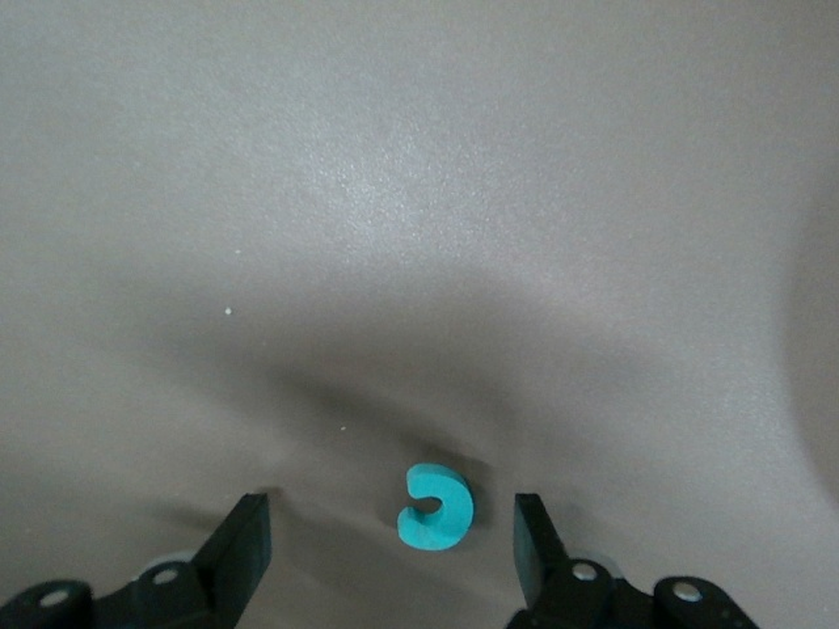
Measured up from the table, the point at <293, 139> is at 0 millimeters.
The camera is 152 millimeters above the table.
